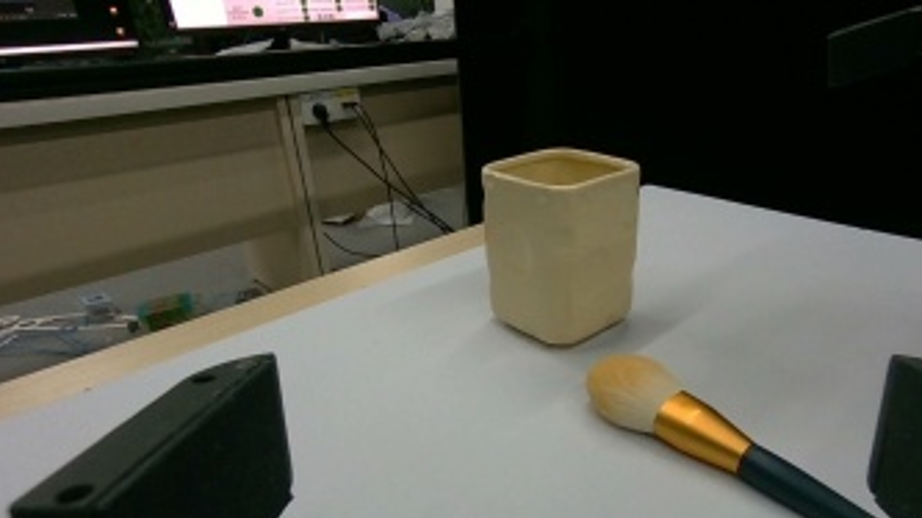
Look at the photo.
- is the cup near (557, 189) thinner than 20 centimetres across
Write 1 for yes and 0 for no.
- 1
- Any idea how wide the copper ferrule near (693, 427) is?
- 2.5 centimetres
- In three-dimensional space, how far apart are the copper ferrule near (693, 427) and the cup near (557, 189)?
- Approximately 15.2 centimetres.
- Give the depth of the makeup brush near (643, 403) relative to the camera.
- The makeup brush near (643, 403) sits about 31.1 centimetres away.
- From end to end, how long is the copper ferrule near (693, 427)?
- It's 4.5 centimetres long.
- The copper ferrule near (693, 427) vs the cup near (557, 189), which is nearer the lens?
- It looks like the copper ferrule is nearer.
